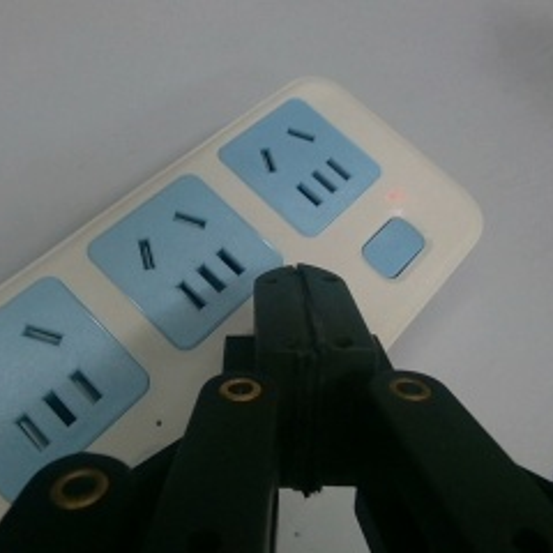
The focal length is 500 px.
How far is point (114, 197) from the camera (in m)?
0.15
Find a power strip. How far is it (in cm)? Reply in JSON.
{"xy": [67, 369], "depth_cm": 10.2}
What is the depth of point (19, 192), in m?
0.15
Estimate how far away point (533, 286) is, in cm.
16.9
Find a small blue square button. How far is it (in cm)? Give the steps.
Pixel: (397, 243)
Edges: (378, 232), (409, 263)
Size in pixels = √((409 - 378)² + (263 - 232)²) = 44 px
Actual size ≈ 1.1 cm
Distance from the camera = focal length × actual size / size in pixels = 500 × 1.1 / 44 = 12.5 cm
